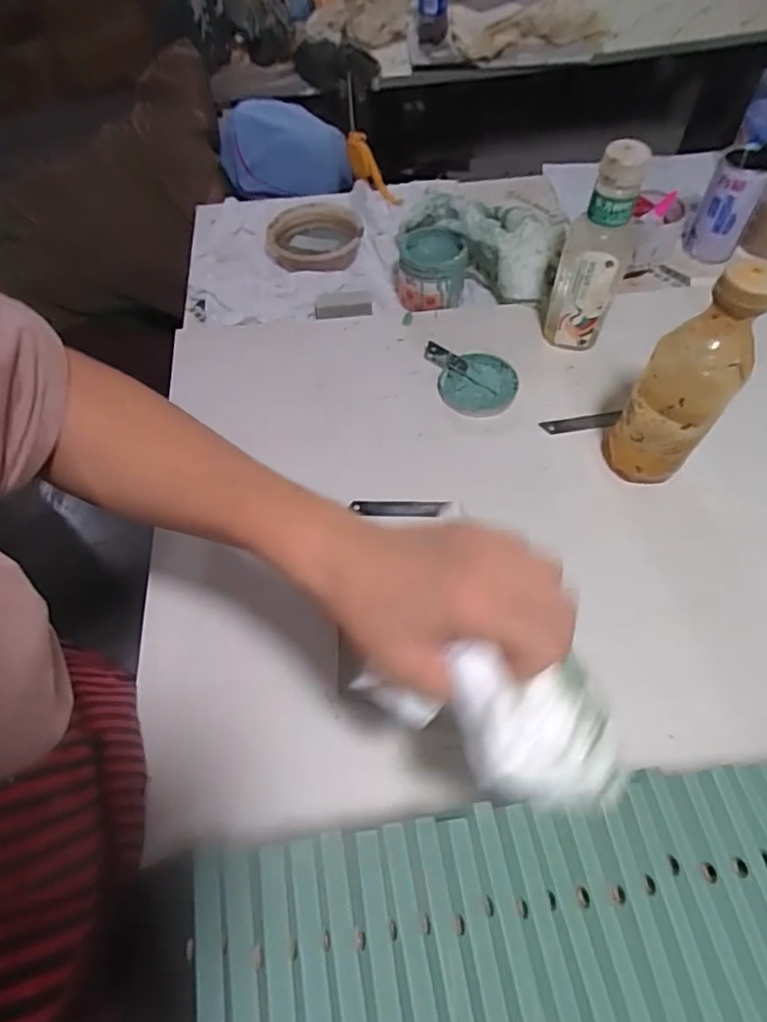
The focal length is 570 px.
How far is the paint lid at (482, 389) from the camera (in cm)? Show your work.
Edge pixels: (437, 385), (518, 385)
Actual size ≈ 8.9 cm
Size in the image = 518 − 437 = 81 px
Distance = focal length × actual size ÷ size in the image = 570 × 8.9 ÷ 81 = 62.6 cm
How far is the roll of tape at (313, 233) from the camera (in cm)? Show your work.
Edge pixels: (265, 237), (362, 237)
Actual size ≈ 13.2 cm
Size in the image = 362 − 265 = 97 px
Distance = focal length × actual size ÷ size in the image = 570 × 13.2 ÷ 97 = 77.6 cm
